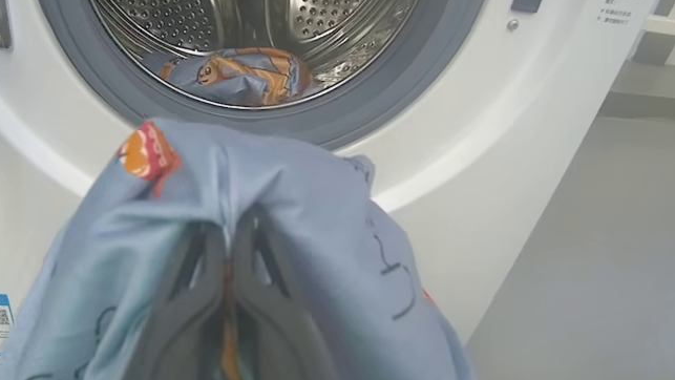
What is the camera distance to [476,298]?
2.008 feet

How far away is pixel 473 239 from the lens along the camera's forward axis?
1.790 feet

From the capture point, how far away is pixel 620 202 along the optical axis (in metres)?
1.102

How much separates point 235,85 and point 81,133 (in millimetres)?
165

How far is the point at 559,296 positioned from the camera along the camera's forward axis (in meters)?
0.854

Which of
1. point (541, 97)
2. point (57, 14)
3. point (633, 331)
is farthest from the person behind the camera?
point (633, 331)

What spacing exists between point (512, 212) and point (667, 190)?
0.814 metres

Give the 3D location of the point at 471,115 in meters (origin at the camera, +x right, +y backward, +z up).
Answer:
(0.114, -0.465, 0.065)

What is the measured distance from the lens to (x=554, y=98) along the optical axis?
0.451 metres

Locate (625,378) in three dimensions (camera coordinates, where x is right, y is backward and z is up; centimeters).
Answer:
(36.7, -76.2, -24.1)

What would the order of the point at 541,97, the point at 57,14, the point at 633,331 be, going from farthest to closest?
the point at 633,331
the point at 541,97
the point at 57,14

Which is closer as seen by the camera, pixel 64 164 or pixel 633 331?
pixel 64 164

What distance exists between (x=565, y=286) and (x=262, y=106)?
610 mm

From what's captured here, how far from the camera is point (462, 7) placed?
0.401 meters

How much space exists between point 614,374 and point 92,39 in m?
0.760

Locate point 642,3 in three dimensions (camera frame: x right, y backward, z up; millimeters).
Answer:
(230, -413, 142)

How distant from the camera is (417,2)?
438mm

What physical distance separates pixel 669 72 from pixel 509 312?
3.715ft

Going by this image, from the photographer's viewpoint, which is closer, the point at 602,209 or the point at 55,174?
the point at 55,174

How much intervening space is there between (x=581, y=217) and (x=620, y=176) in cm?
22.2

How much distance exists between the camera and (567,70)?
1.431 ft

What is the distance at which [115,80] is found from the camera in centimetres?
37.3
